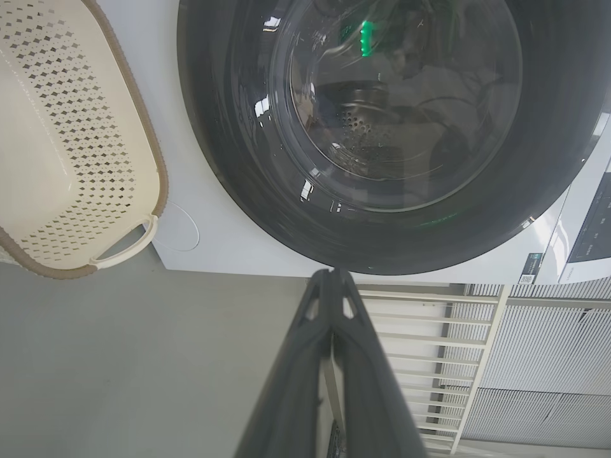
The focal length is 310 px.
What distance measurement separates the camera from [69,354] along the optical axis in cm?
45.7

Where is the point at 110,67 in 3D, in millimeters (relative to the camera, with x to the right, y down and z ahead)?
(-236, -196, 387)

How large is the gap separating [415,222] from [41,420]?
1.803 ft

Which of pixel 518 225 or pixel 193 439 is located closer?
pixel 518 225

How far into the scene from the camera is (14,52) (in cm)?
37.4

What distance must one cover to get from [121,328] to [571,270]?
2.378ft

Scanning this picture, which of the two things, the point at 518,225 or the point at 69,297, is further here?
the point at 69,297

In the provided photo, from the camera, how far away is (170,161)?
18.52 inches

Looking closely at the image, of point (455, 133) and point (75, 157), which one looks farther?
point (75, 157)

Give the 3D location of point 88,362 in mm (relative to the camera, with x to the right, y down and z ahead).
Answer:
(-319, 197, 485)

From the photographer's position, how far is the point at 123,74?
0.394 m

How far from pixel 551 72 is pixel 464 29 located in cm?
10.3

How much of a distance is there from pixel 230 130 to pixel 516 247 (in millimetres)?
424

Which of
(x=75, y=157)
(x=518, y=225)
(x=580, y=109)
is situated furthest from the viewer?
(x=75, y=157)

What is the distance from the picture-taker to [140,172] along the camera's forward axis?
1.508 feet

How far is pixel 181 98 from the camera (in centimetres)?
41.3

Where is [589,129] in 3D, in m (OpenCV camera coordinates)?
(0.295, -0.104, 0.283)

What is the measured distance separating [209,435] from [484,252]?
0.780 metres

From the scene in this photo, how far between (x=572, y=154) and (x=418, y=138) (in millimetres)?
173

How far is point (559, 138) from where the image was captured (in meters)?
0.302

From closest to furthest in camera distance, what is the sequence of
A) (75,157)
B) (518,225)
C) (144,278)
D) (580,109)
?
(580,109), (518,225), (75,157), (144,278)

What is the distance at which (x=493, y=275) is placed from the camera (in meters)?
0.456

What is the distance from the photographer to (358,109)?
15.68 inches
